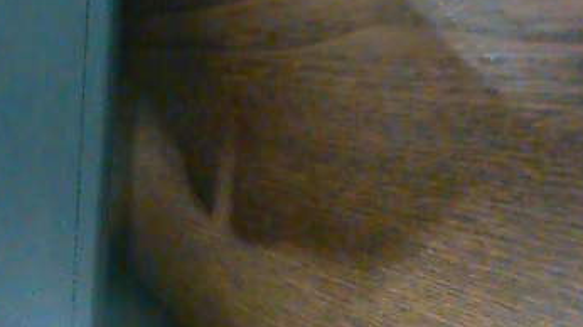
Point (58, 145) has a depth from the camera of 9 cm.
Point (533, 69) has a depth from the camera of 6 cm.
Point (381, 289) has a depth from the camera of 10 cm.
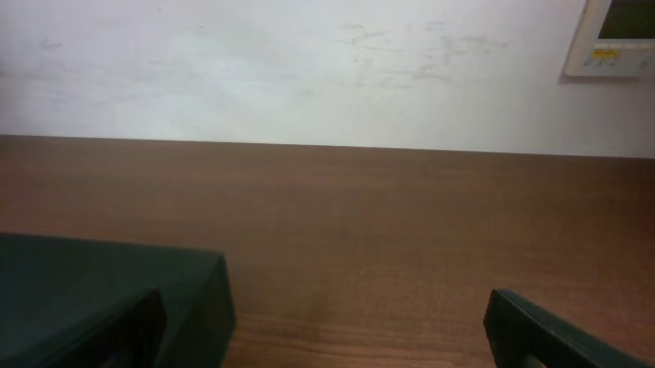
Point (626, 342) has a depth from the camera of 27 cm.
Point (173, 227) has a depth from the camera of 40 cm.
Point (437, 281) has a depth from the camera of 33 cm.
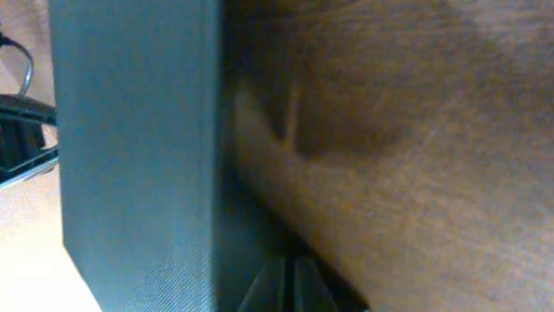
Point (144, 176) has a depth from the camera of 12 cm.
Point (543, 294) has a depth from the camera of 8 cm.
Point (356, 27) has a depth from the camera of 8 cm.
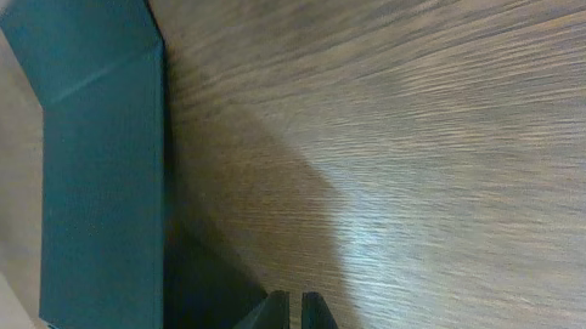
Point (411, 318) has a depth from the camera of 19 cm.
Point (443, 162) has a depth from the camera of 15 cm.
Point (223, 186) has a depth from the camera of 23 cm.
